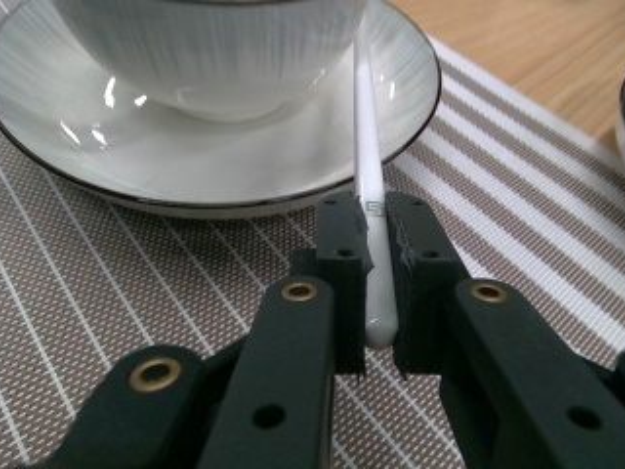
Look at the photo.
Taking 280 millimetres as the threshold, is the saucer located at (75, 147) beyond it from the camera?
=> no
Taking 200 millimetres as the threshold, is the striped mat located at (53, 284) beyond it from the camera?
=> no
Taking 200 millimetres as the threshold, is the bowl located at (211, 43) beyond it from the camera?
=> no
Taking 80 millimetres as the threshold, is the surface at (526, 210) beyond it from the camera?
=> yes
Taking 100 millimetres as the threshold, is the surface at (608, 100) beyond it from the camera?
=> yes
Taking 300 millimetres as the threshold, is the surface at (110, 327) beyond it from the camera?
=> no
